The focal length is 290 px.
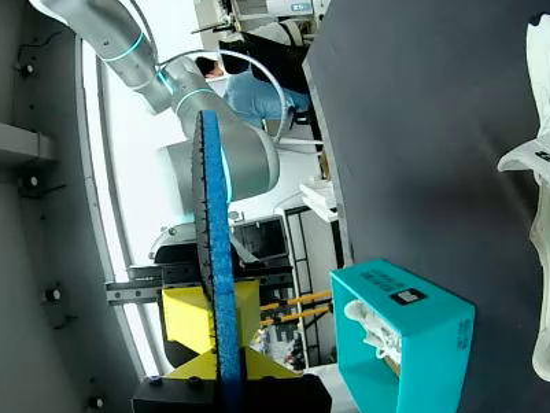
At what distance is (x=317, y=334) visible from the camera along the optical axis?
325.0 cm

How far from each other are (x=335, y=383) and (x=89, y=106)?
4060 mm

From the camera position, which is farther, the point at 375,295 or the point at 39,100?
the point at 39,100

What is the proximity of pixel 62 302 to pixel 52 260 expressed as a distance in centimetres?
51.3

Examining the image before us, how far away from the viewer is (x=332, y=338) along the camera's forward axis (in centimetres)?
325.3

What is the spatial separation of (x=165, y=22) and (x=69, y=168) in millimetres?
2176

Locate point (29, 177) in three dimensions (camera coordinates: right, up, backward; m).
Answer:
(-2.629, 0.405, -2.313)

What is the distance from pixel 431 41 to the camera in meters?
0.33

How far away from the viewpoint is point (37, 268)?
224.1cm

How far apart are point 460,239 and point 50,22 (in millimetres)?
4620

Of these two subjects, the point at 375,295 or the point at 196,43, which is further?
the point at 196,43

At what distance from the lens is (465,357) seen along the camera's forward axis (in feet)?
1.13

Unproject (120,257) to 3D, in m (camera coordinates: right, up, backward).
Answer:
(-1.640, -0.520, -2.735)

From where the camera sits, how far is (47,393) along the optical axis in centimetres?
170.3

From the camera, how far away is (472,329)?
344 millimetres

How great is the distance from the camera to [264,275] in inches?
8.07

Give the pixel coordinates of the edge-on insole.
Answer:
[216,258]
